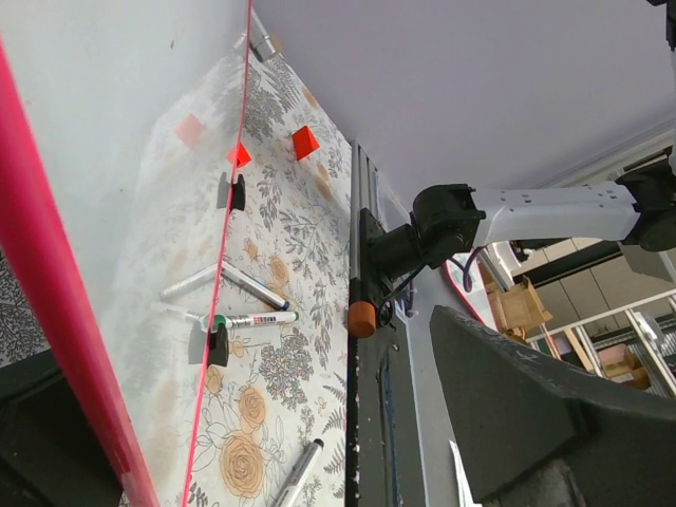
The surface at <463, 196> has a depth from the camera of 23 in.
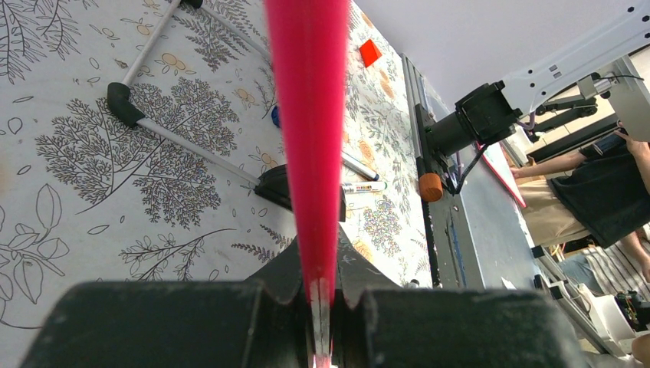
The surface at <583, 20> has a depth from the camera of 28 in.
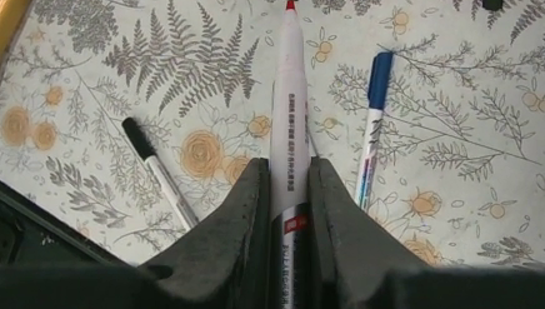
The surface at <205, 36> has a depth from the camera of 18 in.
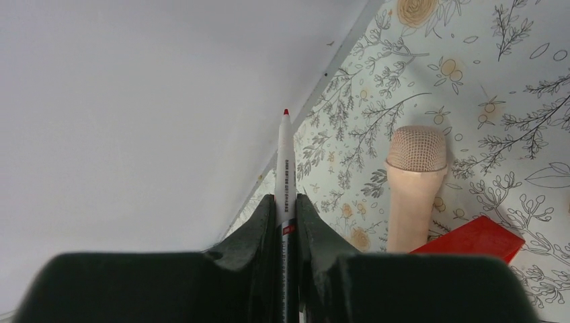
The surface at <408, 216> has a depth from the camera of 10 in.
